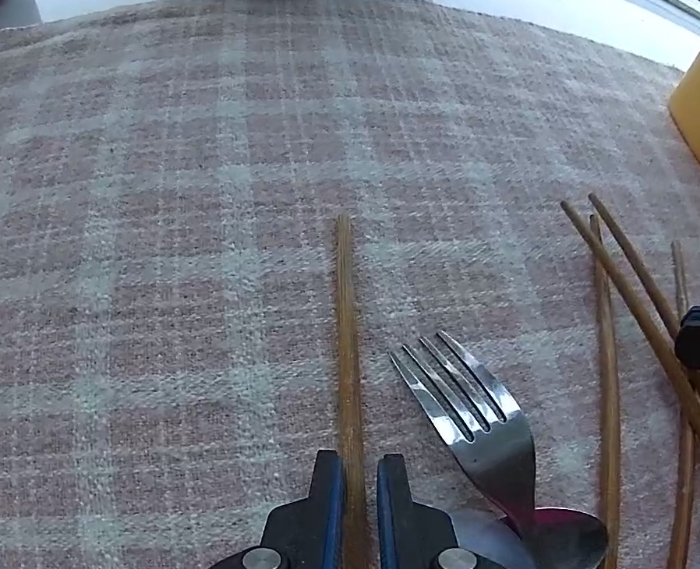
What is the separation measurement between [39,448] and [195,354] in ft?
0.19

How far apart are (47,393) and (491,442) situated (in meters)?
0.13

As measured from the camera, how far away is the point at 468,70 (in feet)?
0.77

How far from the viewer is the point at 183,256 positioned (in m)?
0.15

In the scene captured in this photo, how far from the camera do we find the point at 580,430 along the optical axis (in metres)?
0.14

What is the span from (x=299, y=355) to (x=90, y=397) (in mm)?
65

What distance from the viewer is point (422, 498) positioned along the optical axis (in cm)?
12.6

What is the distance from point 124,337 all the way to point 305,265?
6.2 cm

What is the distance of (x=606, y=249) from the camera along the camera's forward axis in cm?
18.8

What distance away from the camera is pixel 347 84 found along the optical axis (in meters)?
0.21

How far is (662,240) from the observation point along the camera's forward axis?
0.660 feet

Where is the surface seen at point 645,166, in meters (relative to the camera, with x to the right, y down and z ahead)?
(0.165, -0.072, 0.229)

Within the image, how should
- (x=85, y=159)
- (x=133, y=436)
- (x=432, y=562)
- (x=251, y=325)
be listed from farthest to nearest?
(x=85, y=159) → (x=251, y=325) → (x=133, y=436) → (x=432, y=562)

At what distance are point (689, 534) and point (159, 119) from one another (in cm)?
26.6

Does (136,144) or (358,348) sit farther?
(136,144)

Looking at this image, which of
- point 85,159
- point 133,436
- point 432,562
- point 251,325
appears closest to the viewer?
point 432,562

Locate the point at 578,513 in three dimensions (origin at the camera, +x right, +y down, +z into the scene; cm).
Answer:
(6.9, 6.6, 12.0)

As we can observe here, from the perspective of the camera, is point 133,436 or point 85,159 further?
point 85,159

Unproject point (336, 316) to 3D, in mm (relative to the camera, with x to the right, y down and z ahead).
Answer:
(-4, 10, 149)

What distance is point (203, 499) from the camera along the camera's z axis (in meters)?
0.12

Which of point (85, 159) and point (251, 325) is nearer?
point (251, 325)

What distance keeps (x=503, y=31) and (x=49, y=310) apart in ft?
0.96

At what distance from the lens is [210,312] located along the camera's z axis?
143 mm
